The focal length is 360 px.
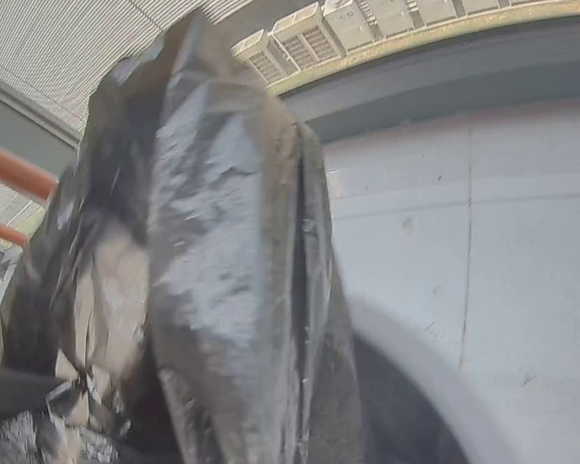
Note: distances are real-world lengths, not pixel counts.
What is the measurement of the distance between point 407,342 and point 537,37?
404 millimetres

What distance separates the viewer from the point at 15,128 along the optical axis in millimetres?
683

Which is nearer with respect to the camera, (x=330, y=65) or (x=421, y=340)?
(x=421, y=340)

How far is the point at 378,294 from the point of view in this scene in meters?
0.380

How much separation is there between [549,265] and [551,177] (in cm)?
10.3

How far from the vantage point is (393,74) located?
1.601 feet

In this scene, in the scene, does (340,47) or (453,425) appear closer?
(453,425)

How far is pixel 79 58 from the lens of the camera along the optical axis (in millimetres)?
609

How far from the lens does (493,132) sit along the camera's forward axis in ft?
1.337

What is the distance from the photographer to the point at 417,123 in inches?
18.98

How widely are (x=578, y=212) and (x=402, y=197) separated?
0.635ft

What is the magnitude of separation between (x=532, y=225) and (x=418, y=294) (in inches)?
5.30

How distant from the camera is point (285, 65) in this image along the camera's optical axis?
1.899 feet

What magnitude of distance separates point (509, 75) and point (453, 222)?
195 millimetres

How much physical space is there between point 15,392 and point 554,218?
1.475ft

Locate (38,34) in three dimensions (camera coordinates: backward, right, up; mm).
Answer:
(-554, -436, 381)

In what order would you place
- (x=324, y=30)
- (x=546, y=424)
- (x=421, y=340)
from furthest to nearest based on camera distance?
(x=324, y=30) > (x=421, y=340) > (x=546, y=424)

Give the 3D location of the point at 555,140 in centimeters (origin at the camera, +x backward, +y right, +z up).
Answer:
(-35.7, 29.0, 11.5)

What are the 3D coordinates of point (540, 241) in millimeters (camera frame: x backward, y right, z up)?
(-313, 240, 3)

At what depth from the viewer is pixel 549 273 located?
292 millimetres

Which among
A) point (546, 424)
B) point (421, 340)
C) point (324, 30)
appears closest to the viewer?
point (546, 424)

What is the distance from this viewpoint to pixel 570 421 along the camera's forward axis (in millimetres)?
218

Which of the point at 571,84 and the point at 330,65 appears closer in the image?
the point at 571,84
